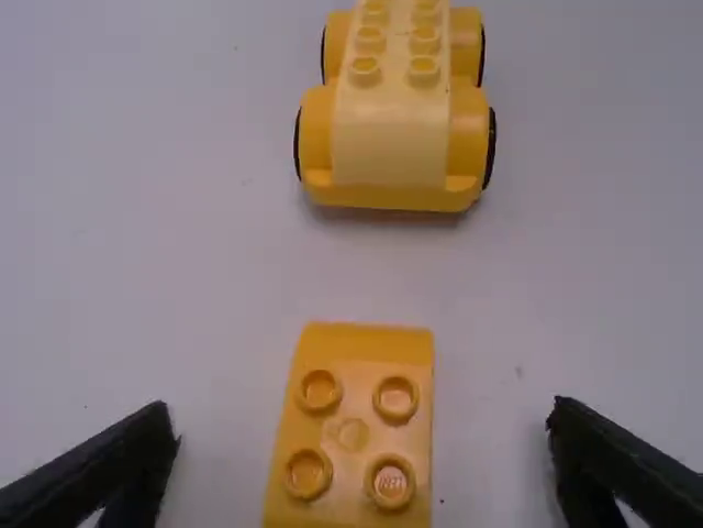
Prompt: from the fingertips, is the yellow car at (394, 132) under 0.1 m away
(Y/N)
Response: Y

